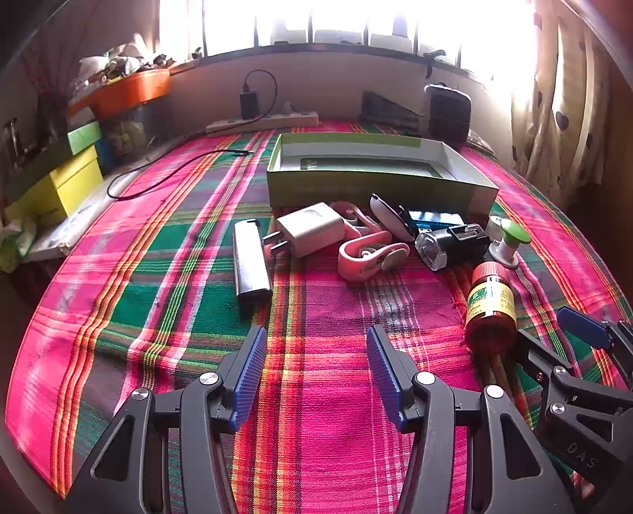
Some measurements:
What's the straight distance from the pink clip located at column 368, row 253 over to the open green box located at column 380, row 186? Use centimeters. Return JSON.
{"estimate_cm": 8.6}
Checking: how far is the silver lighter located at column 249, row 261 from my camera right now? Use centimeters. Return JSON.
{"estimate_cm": 15.7}
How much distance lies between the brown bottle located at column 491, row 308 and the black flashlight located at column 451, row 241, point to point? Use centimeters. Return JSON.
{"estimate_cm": 6.7}
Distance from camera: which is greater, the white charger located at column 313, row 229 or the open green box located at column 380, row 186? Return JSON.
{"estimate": "open green box"}
